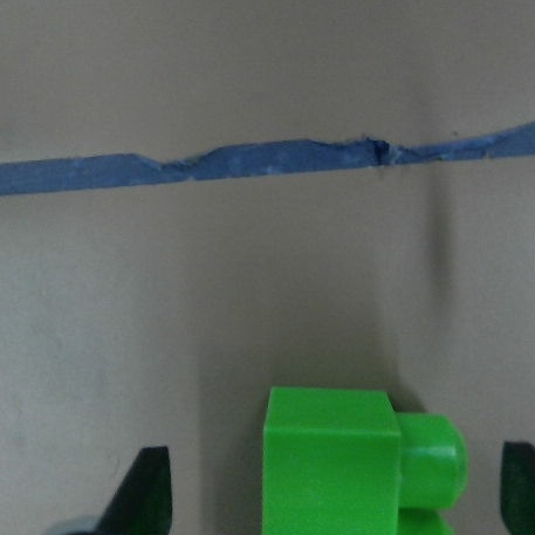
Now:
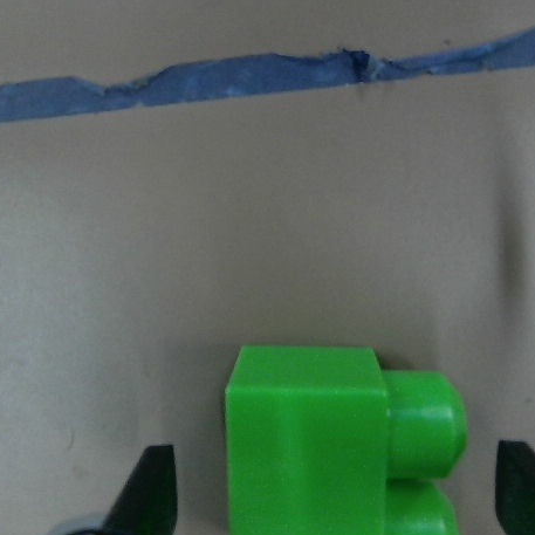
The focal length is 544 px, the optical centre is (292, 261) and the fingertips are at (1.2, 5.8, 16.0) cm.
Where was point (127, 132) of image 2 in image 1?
[179, 202]
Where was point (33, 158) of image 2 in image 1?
[96, 221]
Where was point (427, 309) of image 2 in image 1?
[433, 358]
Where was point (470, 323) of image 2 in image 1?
[470, 371]
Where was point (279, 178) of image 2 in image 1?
[308, 243]
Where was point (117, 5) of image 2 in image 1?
[175, 95]
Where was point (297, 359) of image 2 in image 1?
[321, 401]
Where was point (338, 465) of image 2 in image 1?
[358, 495]
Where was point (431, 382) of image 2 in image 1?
[438, 424]
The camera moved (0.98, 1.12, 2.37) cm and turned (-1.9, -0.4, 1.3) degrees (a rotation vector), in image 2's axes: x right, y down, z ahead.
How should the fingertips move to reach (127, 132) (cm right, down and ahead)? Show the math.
Same point in image 1: (179, 202)
Lens distortion: small
With the camera's turn undone = (179, 202) rotated by (1.9, 0.4, -1.3) degrees = (181, 186)
Parallax in x = 181 - 127 = 54 px
Pixels from centre = 181 - 292 = -111 px
Depth = (focal length * move right - pixels from centre * move ahead) / parallax = (544 * 0.98 - (-111) * 2.37) / 54 = (533.12 - (-263.07)) / 54 = 796.19 / 54 = 14.7 cm
Right of the camera = (x - centre x) * depth / focal length = (127 - 292) * 14.7 / 544 = -4.5 cm
Down from the camera = (y - centre y) * depth / focal length = (132 - 261) * 14.7 / 544 = -3.5 cm
Offset = (right, down, depth) - fingertips = (-4.5, -3.5, 14.7) - (1.2, 5.8, 16.0) = (-5.7, -9.3, -1.3) cm
Between the fingers? no
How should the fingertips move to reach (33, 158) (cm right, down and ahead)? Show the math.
Same point in image 1: (96, 221)
Lens distortion: small
With the camera's turn undone = (96, 221) rotated by (1.9, 0.4, -1.3) degrees = (99, 207)
Parallax in x = 99 - 33 = 66 px
Pixels from centre = 99 - 292 = -193 px
Depth = (focal length * move right - pixels from centre * move ahead) / parallax = (544 * 0.98 - (-193) * 2.37) / 66 = (533.12 - (-457.41)) / 66 = 990.53 / 66 = 15.0 cm
Right of the camera = (x - centre x) * depth / focal length = (33 - 292) * 15.0 / 544 = -7.1 cm
Down from the camera = (y - centre y) * depth / focal length = (158 - 261) * 15.0 / 544 = -2.8 cm
Offset = (right, down, depth) - fingertips = (-7.1, -2.8, 15.0) - (1.2, 5.8, 16.0) = (-8.3, -8.6, -1.0) cm
Between the fingers? no
